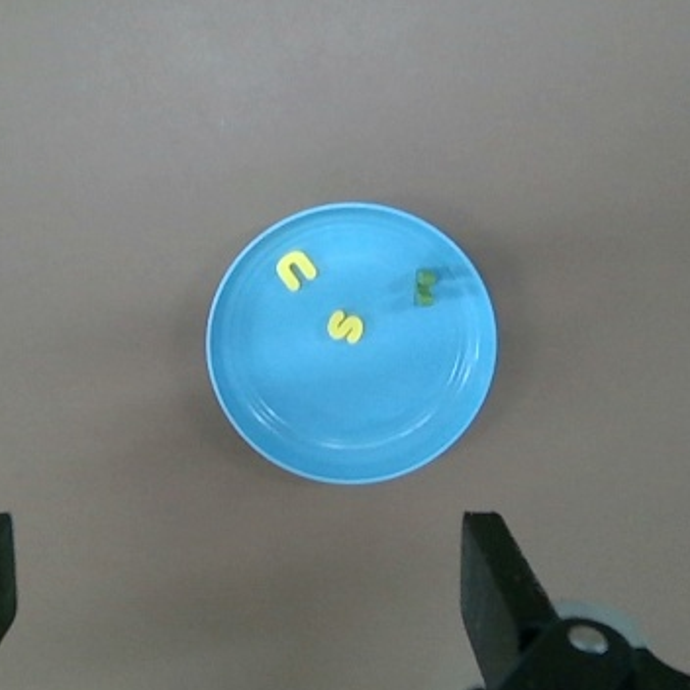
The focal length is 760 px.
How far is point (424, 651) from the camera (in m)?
0.571
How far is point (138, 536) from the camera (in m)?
0.565
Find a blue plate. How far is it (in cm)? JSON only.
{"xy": [349, 381], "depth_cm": 53.9}
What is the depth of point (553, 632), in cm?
10.8
